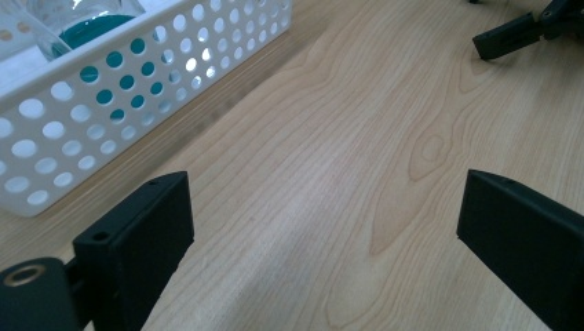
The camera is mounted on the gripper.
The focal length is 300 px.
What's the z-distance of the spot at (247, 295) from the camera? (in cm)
14.9
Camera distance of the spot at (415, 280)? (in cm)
15.5
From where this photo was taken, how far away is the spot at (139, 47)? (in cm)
15.7
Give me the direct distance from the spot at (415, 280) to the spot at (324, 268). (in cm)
4.8
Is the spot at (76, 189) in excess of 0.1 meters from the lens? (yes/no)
yes
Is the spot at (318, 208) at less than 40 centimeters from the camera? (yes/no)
yes
